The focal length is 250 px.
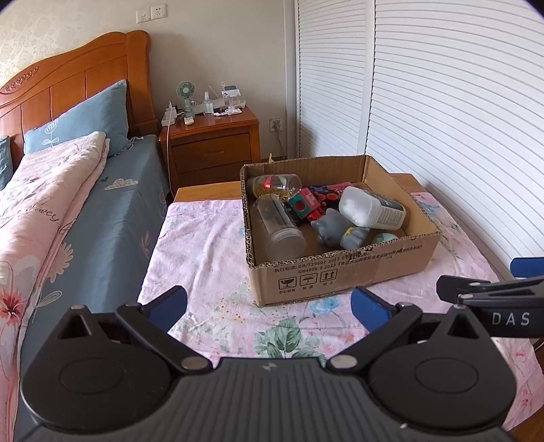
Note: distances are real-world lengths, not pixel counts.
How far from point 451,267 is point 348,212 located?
19.6cm

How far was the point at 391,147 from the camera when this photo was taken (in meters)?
0.708

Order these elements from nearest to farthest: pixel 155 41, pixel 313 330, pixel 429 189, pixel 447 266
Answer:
1. pixel 313 330
2. pixel 447 266
3. pixel 429 189
4. pixel 155 41

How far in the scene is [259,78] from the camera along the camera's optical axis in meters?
1.323

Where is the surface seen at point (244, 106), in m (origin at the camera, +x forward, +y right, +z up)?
(1.311, -0.134, 0.693)

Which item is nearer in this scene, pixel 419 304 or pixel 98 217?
pixel 419 304

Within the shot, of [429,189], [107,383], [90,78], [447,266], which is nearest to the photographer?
[107,383]

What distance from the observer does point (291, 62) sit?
4.170 ft

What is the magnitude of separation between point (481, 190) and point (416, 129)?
25.8 cm

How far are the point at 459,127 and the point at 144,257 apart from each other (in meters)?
0.914

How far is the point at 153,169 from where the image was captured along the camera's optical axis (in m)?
0.953

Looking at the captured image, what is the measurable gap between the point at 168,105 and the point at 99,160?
1.931ft

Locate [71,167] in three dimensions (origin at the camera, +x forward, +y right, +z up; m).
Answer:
(0.673, -0.694, 0.217)

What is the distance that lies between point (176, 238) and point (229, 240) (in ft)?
0.306

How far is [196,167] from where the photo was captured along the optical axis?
117.7 cm

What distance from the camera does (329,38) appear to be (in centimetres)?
85.9

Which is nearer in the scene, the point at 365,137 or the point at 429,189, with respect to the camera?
the point at 429,189

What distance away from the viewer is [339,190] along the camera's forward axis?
0.447 metres

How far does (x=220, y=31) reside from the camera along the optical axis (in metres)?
1.075

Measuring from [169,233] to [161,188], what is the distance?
2.303 ft

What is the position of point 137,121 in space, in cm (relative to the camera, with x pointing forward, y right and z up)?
(109.4, -67.8, 55.4)

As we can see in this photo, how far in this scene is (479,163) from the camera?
402 millimetres

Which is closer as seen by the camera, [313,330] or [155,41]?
[313,330]
